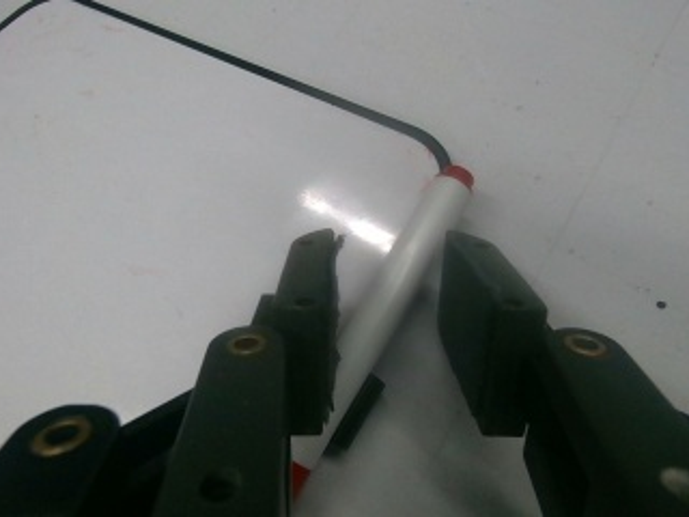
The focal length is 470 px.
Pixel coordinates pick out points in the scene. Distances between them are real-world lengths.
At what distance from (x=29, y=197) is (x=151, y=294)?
2.45 inches

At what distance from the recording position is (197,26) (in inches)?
7.11

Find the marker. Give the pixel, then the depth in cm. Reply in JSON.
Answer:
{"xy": [403, 268], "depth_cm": 10.7}

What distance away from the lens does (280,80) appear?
0.517ft

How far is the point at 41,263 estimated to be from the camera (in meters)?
0.140

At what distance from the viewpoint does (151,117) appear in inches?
6.31

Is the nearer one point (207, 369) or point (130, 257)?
point (207, 369)

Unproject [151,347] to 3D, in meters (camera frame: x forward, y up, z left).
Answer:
(0.122, -0.023, 0.050)

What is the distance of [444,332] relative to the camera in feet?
0.352

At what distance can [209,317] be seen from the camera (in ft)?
0.405

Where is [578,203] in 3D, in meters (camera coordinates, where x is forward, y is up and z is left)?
(0.122, 0.015, -0.062)

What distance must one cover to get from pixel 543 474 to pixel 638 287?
65 millimetres

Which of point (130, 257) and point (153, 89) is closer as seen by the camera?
point (130, 257)

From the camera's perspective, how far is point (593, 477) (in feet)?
0.169

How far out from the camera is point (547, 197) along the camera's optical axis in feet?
0.409

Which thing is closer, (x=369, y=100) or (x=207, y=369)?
(x=207, y=369)

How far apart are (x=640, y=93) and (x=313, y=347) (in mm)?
126

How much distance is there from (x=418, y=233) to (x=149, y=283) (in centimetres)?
7.6
